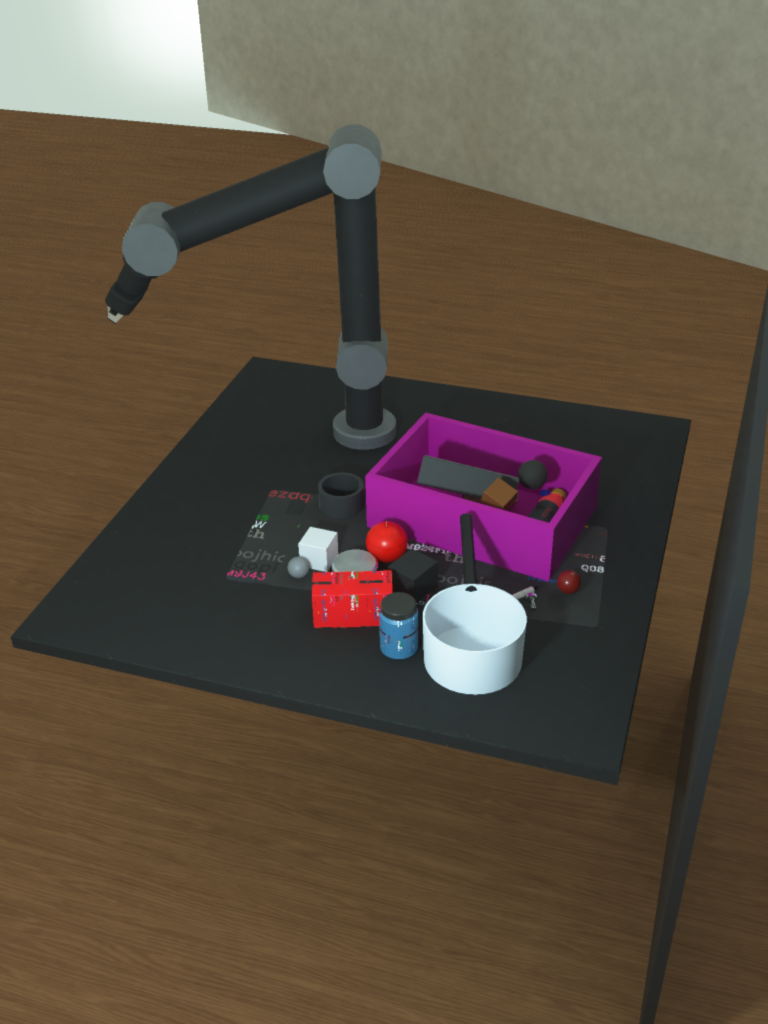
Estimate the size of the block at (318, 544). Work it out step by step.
Physical size ≈ 7.5 cm
Opposite edges: (314, 568), (322, 529)
Size in the image = √((322 − 314)² + (568 − 529)²) = 40 px
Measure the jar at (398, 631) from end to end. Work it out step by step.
Physical size ≈ 11.2 cm
Opposite edges: (398, 592), (398, 658)
Size in the image = 658 − 592 = 66 px
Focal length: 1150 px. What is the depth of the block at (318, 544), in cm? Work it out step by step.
Distance from the camera = focal length × physical size / size in the image = 1150 × 7.5 / 40 = 215.6 cm
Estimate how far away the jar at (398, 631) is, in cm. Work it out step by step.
Distance from the camera = focal length × physical size / size in the image = 1150 × 11.2 / 66 = 195.2 cm
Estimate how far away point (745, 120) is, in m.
4.767
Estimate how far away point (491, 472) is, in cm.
216.4
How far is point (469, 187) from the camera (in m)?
5.888
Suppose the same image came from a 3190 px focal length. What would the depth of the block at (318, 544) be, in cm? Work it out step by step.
Distance from the camera = focal length × physical size / size in the image = 3190 × 7.5 / 40 = 598.1 cm
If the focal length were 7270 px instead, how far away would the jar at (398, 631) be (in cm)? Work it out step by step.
Distance from the camera = focal length × physical size / size in the image = 7270 × 11.2 / 66 = 1233.7 cm
